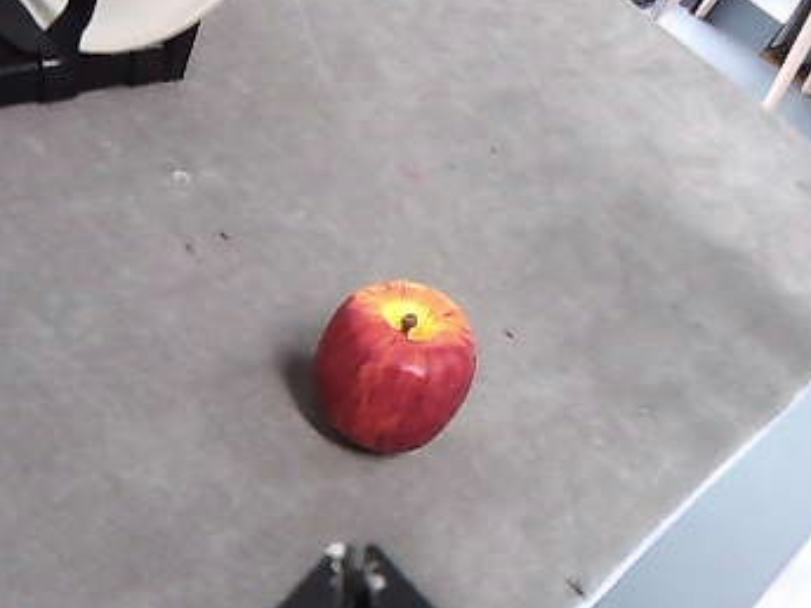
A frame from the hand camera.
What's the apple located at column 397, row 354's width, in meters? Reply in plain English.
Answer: Maybe 0.067 m.
